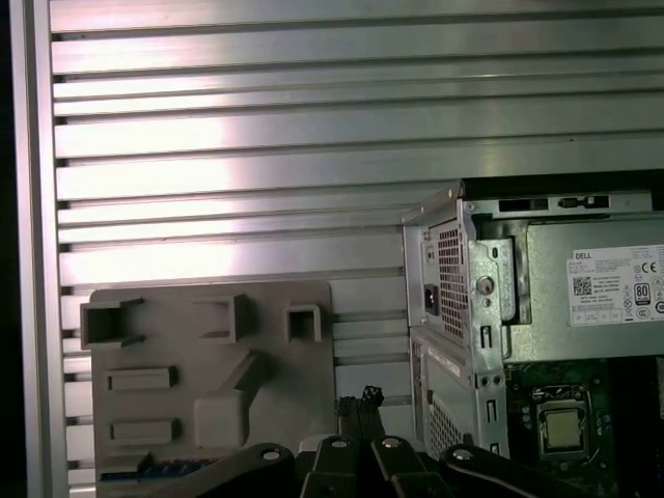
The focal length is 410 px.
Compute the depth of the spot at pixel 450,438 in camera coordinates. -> 259 mm
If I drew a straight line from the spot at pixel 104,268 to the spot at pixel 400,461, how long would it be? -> 360 mm
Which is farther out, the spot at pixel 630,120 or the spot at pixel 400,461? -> The spot at pixel 630,120
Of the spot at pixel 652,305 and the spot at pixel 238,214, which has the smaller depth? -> The spot at pixel 652,305
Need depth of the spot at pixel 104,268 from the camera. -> 378 mm
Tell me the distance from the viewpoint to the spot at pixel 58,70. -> 382 mm
